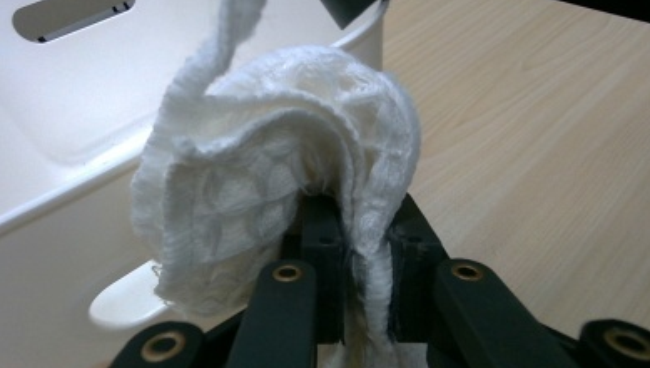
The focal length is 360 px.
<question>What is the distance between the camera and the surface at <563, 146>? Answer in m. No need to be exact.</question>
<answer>0.25</answer>
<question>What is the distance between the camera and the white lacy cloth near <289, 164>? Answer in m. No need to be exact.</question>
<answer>0.09</answer>
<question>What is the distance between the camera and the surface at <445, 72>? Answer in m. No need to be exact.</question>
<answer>0.32</answer>
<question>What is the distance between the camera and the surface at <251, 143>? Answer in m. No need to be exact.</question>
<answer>0.08</answer>
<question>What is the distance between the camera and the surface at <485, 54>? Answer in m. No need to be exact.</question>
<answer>0.33</answer>
